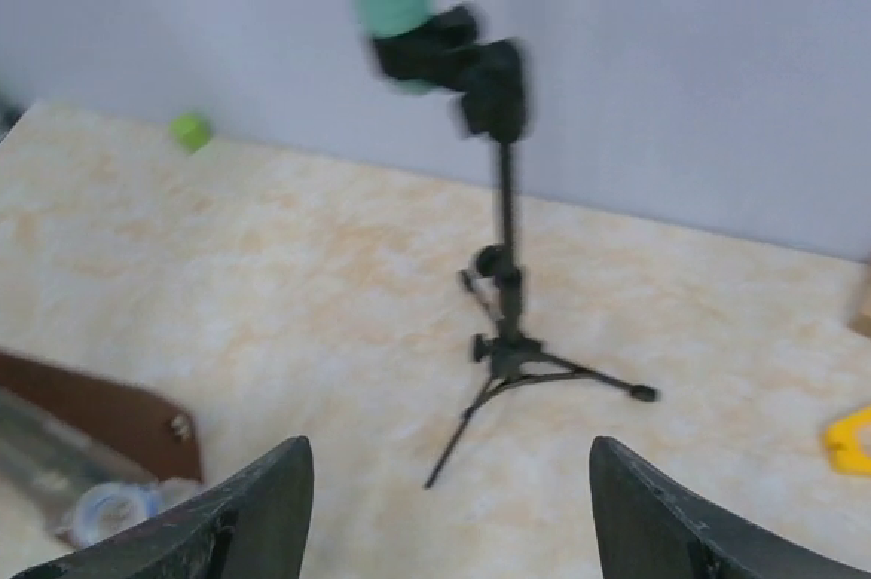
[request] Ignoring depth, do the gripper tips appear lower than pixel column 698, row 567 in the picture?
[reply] No.
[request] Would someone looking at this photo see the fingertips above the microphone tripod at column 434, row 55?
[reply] No.
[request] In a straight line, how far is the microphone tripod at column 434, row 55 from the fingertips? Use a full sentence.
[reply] The gap between the jaw tips and the microphone tripod at column 434, row 55 is about 6.8 inches.
